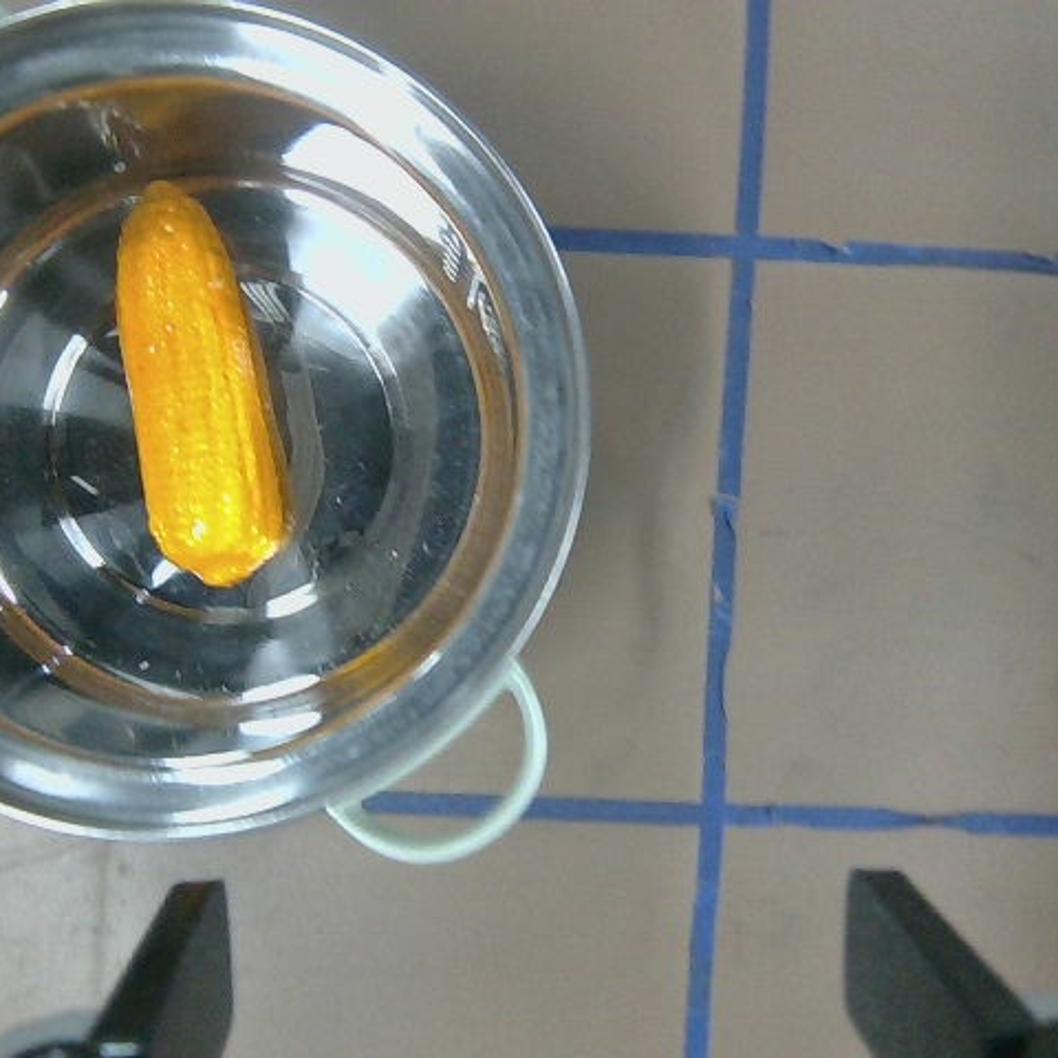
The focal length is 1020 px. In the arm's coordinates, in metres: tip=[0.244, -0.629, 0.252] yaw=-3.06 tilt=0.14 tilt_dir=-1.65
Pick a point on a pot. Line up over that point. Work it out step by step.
Pot: at (565, 441)
Going straight down, the gripper lands at: (473, 702)
Offset right in the picture ≈ 0.023 m
Offset up in the picture ≈ 0.090 m
Picture right, in the arm's axes = (cos(yaw), sin(yaw)) = (cos(-3.06), sin(-3.06)) = (-0.997, -0.082)
Picture up, in the arm's axes = (-sin(yaw), cos(yaw)) = (0.082, -0.997)
Move = offset right × picture right + offset up × picture up = 0.023 × (-0.997, -0.082) + 0.090 × (0.082, -0.997) = (-0.016, -0.092) m
New position = tip + move = (0.244, -0.629) + (-0.016, -0.092) = (0.228, -0.721) m
Length of the move = √((-0.016)² + (-0.092)²) = 0.093 m
Already lined up (within 0.02 m)? 0.093 ≥ 0.02, so no
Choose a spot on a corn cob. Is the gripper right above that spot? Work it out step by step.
Corn cob: at (195, 386)
Going straight down, the gripper lands at: (473, 702)
Offset right in the picture ≈ -0.092 m
Offset up in the picture ≈ 0.115 m
Picture right, in the arm's axes = (cos(yaw), sin(yaw)) = (cos(-3.06), sin(-3.06)) = (-0.997, -0.082)
Picture up, in the arm's axes = (-sin(yaw), cos(yaw)) = (0.082, -0.997)
Move = offset right × picture right + offset up × picture up = -0.092 × (-0.997, -0.082) + 0.115 × (0.082, -0.997) = (0.101, -0.107) m
New position = tip + move = (0.244, -0.629) + (0.101, -0.107) = (0.345, -0.736) m
Length of the move = √(0.101² + (-0.107)²) = 0.147 m
Lined up (within 0.02 m)? 0.147 ≥ 0.02, so no
